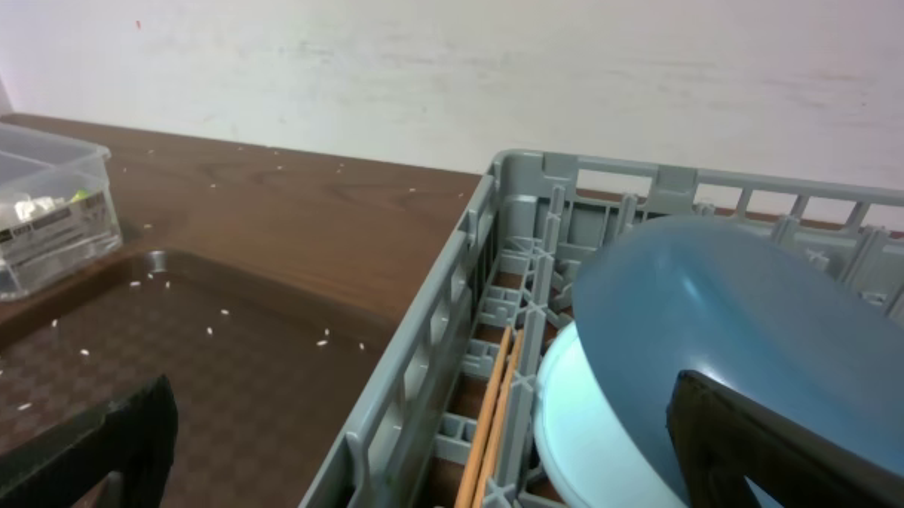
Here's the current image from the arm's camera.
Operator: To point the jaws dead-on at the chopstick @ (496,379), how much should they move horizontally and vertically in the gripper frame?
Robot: It's 4.5 centimetres right and 13.8 centimetres down in the gripper's frame.
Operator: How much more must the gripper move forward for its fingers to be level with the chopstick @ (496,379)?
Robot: 17.0 centimetres or so.
